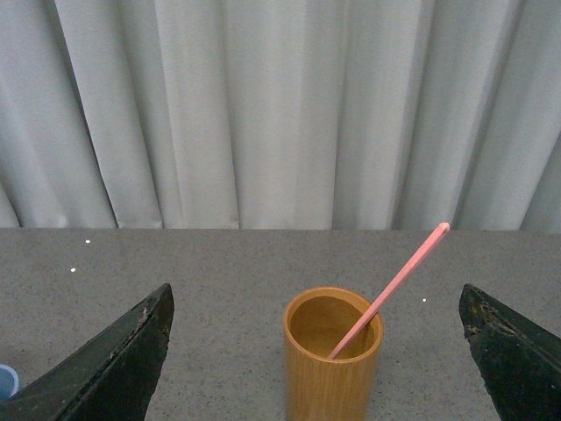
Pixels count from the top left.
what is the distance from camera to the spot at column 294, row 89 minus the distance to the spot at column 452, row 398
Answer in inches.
roughly 6 in
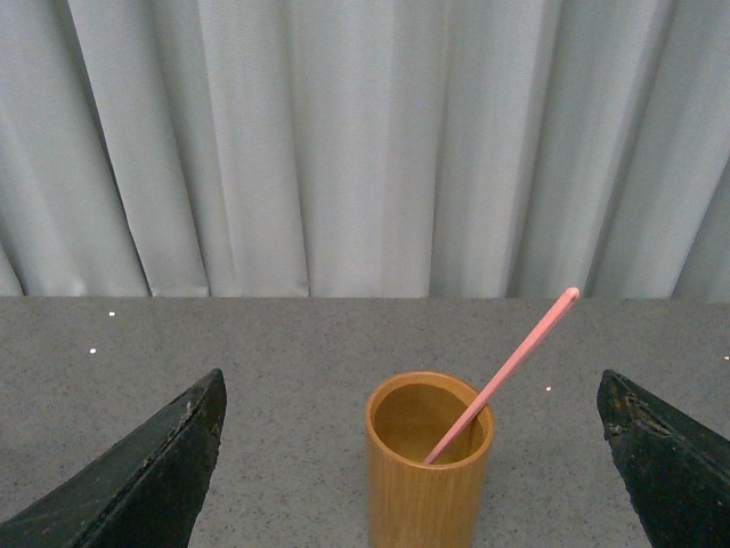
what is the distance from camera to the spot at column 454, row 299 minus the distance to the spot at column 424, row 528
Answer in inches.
roughly 14 in
